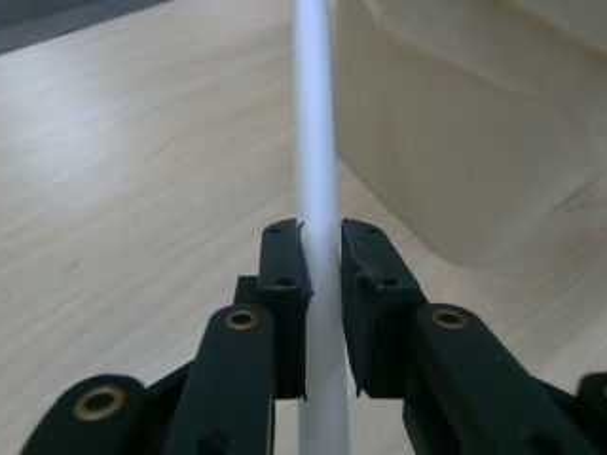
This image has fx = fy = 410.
Q1. Where along the depth axis is the surface at (x=499, y=355), counting from the camera? Give it in mm.
A1. The depth is 64mm.

Q2. So how far away from us is the surface at (x=551, y=23) in this picture? Give it in mm.
A2. 123mm from the camera.

Q3. depth of the surface at (x=73, y=110)
Give it in mm.
A3. Somewhere near 275mm.

Q4. How big is the depth gap between the surface at (x=209, y=122) and the surface at (x=404, y=279)? Give it in mm.
A4. Around 197mm, I think.

Q5. Depth reading at the surface at (x=275, y=69)? Give it in mm.
A5. I'd say 316mm.

Q6. How far does the surface at (x=389, y=344) lie from the point of view of this shot? Give it in mm.
A6. It's roughly 80mm from the lens.

Q7. The surface at (x=209, y=122) is how far from the surface at (x=404, y=279)? Give it in mm.
A7. Around 230mm.

